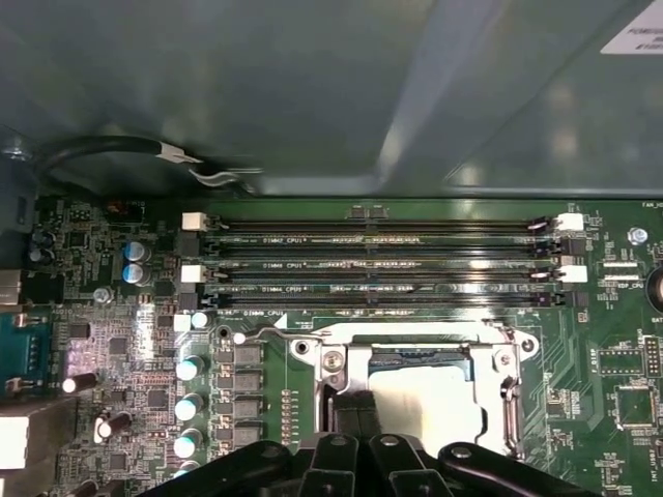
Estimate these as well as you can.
1. Please compare the spot at pixel [391, 170] and the spot at pixel [447, 229] and say which is nearer to the camera.
The spot at pixel [391, 170].
2. The spot at pixel [141, 194] is how far from the camera (cm)?
17.0cm.
3. Estimate the distance between the camera and the spot at pixel [355, 421]. Answer in cm.
13.3cm.
4. How far does the camera sit from the spot at pixel [175, 436] (cm)?
16.3cm.
5. Looking at this photo, what's the depth of the spot at pixel [471, 39] (cm)?
7.5cm.
6. Say the depth of the spot at pixel [30, 259]. Answer in cm.
16.5cm.
